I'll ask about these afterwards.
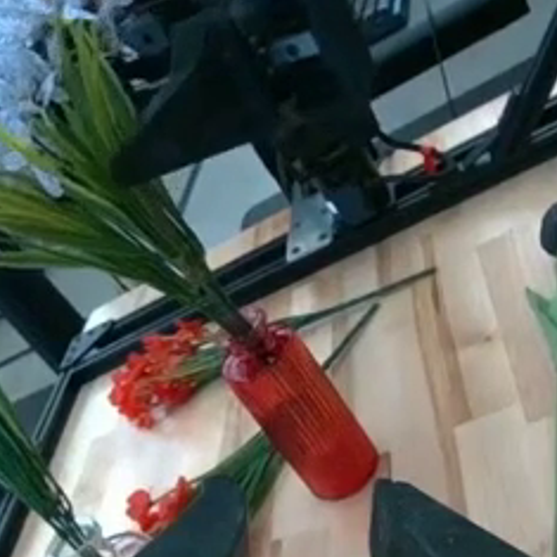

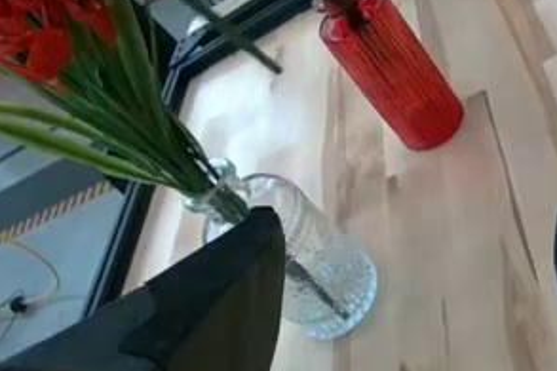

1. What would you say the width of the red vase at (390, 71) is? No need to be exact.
5 cm.
